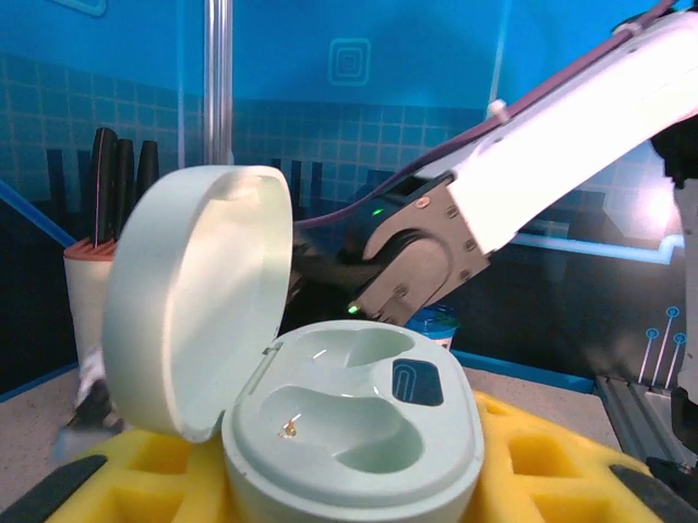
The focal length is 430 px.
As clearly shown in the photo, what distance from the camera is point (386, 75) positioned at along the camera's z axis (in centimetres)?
71.0

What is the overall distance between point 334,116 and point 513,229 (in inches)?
22.92

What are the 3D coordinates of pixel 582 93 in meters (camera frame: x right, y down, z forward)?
(0.129, -0.093, 0.232)

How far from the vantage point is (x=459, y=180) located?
0.226 meters

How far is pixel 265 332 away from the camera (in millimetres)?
94

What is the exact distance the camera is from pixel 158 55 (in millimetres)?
686

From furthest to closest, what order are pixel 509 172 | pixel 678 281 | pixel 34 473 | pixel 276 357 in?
pixel 678 281 > pixel 34 473 > pixel 509 172 > pixel 276 357

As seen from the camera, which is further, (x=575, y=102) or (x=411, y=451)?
(x=575, y=102)

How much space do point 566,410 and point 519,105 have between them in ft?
1.576

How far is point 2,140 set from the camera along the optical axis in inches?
19.60

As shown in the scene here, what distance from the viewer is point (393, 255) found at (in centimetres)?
21.7

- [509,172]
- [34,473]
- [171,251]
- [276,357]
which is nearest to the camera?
[171,251]

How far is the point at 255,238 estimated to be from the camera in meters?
0.092

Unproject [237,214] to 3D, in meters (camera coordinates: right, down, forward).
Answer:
(-0.022, -0.009, 0.085)

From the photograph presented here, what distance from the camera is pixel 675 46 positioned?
0.232 meters

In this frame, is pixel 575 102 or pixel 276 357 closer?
pixel 276 357

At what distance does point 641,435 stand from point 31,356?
0.806 m

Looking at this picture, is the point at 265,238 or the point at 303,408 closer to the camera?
the point at 303,408

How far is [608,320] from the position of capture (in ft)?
2.180

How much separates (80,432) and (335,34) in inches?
28.09

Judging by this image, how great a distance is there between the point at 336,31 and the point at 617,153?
0.610 metres

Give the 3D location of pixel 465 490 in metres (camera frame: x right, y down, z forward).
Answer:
(0.015, 0.030, 0.055)
